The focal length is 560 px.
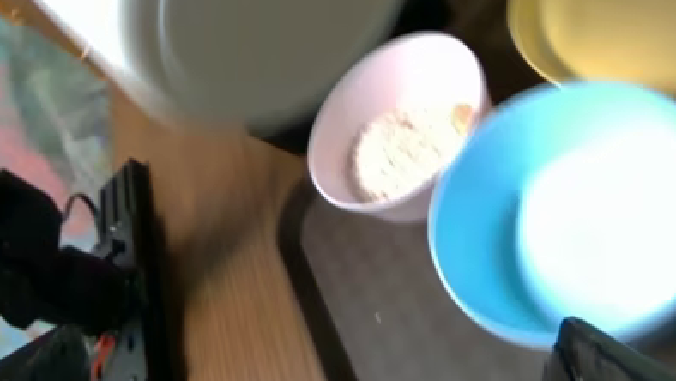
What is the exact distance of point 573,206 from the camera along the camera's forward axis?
0.934ft

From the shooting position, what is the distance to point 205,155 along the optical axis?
1.817 feet

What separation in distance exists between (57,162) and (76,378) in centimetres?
110.2

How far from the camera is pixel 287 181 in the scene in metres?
0.447

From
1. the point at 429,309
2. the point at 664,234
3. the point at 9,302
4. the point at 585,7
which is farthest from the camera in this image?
the point at 9,302

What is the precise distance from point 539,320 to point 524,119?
95 millimetres

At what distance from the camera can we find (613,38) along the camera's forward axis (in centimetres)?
31.5

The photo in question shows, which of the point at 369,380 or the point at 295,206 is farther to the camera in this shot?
the point at 295,206

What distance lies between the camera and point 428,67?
35.2 cm

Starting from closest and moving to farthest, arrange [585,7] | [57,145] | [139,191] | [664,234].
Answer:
[664,234], [585,7], [139,191], [57,145]

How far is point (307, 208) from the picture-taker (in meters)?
0.413

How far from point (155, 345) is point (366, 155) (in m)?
0.227

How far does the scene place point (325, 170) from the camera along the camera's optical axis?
0.367m

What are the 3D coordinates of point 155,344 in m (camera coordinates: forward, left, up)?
(0.437, 0.144, -0.121)

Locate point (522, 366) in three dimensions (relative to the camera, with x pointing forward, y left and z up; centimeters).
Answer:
(26.7, -8.5, -8.1)

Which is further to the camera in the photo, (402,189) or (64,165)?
(64,165)

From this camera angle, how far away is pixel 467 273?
0.894ft

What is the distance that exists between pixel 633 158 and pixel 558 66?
0.091 meters

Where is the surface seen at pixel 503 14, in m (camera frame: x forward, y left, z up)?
(0.381, -0.113, 0.120)

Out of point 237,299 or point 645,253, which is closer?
point 645,253

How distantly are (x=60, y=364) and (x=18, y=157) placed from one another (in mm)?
1109

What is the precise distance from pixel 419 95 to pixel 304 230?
126 mm

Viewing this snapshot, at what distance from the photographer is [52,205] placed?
1.401ft
